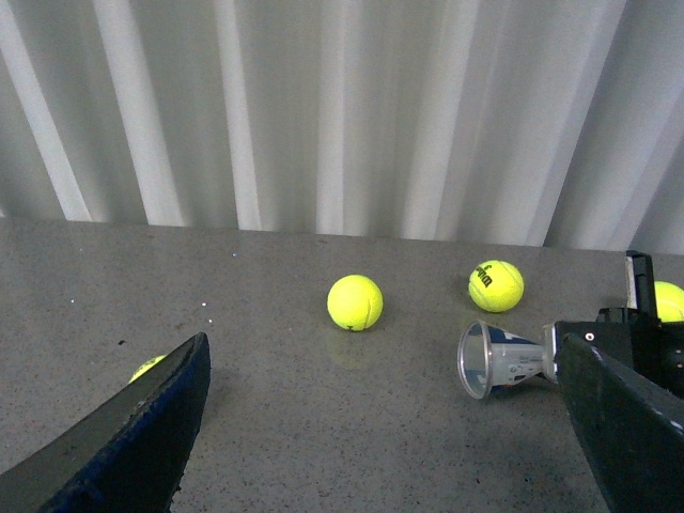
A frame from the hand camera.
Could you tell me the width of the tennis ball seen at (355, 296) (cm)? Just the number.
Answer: 6.6
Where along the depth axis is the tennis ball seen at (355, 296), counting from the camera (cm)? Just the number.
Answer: 49.7
